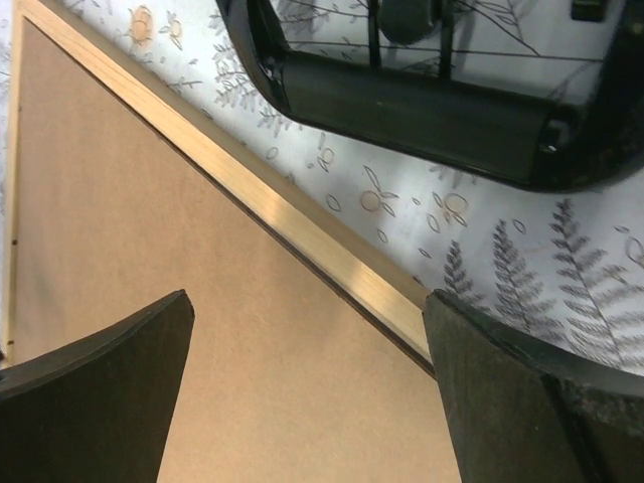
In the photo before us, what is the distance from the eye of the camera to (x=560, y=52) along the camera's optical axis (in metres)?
0.126

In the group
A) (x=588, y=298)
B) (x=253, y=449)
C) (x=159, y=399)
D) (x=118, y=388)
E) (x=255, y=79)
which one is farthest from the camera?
(x=253, y=449)

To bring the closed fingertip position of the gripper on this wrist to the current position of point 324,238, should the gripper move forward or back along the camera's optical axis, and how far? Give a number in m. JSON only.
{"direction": "forward", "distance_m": 0.022}

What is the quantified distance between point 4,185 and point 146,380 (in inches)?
15.04

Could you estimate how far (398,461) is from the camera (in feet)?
0.557

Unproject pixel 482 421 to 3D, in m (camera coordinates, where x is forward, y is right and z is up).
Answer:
(0.100, 0.037, -0.041)

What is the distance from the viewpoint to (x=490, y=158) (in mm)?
122

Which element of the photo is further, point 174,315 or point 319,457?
point 319,457

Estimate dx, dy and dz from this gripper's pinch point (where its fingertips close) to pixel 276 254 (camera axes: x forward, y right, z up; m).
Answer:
(0.038, -0.014, 0.015)

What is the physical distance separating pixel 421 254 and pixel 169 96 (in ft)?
0.488

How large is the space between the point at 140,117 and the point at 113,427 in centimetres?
18.2

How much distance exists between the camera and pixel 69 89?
0.263 m

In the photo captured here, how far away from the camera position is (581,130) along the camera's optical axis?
10.5 cm

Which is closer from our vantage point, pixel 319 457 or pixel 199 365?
pixel 319 457

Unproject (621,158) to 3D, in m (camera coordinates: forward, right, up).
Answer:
(0.104, 0.070, 0.020)

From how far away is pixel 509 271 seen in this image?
14.8cm

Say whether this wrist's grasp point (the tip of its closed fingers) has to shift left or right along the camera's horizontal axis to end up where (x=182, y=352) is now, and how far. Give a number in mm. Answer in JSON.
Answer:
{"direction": "left", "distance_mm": 39}

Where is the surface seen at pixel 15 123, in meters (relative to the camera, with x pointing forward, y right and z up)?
(0.319, -0.232, 0.089)

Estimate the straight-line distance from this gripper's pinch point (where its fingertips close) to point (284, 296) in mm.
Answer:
41

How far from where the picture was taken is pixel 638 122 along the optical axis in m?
0.097

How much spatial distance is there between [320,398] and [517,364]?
11.9 cm

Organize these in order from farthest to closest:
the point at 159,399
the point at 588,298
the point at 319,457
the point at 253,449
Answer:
the point at 253,449 → the point at 319,457 → the point at 588,298 → the point at 159,399

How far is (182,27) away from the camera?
21.3 cm

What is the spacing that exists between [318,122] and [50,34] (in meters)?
0.214

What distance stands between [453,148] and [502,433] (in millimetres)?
77

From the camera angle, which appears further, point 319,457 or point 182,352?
point 319,457

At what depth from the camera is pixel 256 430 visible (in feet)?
0.713
